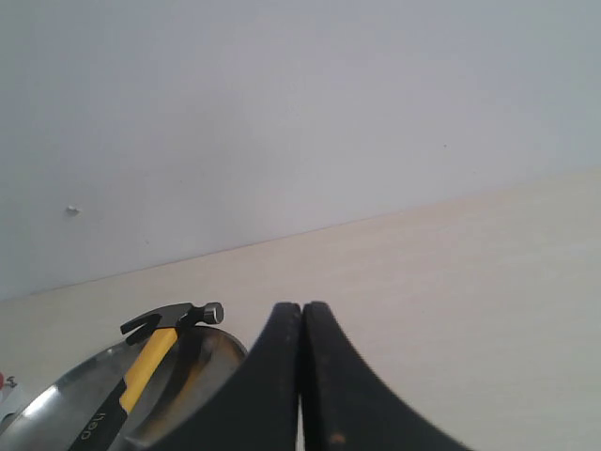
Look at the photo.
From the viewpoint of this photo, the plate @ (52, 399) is 46 centimetres away.
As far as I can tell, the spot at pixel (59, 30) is 54 centimetres from the camera.
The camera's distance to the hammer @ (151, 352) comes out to 45 centimetres.
